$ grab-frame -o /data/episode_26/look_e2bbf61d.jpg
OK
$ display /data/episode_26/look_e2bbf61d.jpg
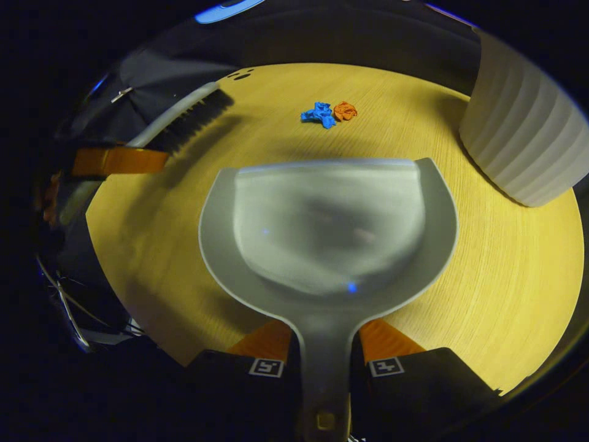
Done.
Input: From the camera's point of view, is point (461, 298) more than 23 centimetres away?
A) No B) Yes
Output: A
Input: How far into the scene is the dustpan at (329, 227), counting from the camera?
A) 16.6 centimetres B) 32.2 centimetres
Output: A
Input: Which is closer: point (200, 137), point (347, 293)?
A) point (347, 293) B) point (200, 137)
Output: A
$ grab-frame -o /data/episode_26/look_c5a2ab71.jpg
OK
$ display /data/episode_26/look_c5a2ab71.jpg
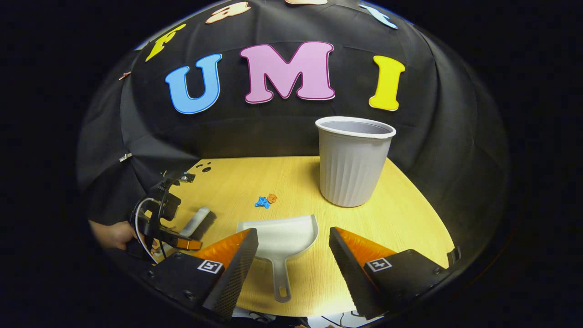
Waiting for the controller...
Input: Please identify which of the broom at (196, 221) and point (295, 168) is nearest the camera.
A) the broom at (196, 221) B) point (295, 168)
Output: A
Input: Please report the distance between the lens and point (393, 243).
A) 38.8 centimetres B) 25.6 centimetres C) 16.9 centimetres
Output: B
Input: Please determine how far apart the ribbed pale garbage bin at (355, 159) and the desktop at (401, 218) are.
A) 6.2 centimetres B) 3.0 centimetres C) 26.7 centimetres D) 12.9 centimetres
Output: C
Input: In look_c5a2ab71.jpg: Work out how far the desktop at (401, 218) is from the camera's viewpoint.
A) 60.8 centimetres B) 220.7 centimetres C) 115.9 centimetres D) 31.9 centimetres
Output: D
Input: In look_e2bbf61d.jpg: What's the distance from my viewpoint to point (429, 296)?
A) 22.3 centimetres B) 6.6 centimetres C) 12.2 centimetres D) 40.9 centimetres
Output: C
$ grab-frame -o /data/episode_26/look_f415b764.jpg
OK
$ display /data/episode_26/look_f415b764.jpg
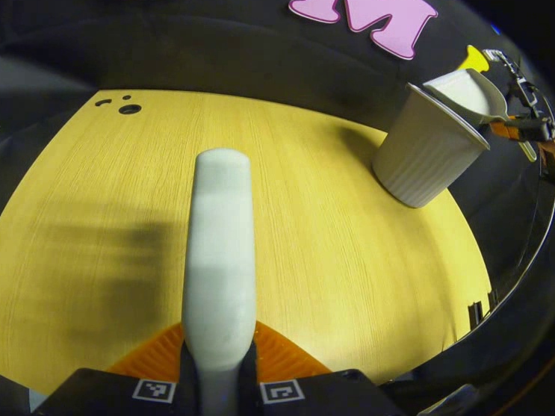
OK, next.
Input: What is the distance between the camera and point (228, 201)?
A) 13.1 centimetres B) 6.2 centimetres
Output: A
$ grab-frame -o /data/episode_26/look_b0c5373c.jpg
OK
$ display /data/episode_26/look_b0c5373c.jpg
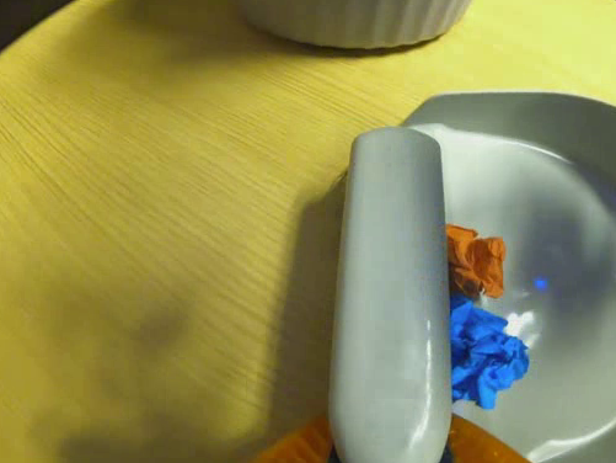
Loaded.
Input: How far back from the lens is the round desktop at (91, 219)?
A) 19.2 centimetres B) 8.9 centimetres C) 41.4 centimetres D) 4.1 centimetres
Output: A
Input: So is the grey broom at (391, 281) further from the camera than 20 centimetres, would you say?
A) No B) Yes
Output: A
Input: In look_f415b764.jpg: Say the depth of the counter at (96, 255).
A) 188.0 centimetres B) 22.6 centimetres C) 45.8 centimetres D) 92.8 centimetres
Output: B
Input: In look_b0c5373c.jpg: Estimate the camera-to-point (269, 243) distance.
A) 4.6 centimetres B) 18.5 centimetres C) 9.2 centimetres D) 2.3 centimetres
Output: B
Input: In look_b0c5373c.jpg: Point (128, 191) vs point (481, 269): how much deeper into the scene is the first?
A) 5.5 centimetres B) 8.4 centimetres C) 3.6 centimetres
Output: A
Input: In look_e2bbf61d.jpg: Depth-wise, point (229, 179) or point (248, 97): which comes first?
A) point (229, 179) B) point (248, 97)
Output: A
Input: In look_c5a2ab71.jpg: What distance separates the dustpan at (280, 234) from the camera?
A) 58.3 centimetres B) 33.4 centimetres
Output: B
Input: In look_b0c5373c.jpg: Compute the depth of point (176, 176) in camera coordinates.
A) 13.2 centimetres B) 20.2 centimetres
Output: B
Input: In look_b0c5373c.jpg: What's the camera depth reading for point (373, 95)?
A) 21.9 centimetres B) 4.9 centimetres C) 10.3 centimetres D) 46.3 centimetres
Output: A
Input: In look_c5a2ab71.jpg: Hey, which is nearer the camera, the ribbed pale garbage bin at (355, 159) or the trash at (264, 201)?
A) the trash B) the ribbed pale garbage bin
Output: B
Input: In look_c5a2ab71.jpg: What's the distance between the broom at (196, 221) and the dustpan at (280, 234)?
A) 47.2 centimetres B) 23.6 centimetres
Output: B
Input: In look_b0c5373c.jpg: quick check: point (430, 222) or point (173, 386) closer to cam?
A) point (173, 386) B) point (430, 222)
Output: B
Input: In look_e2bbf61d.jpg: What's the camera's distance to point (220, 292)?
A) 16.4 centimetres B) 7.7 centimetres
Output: A
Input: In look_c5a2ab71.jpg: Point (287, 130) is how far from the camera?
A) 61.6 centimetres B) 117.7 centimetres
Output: A
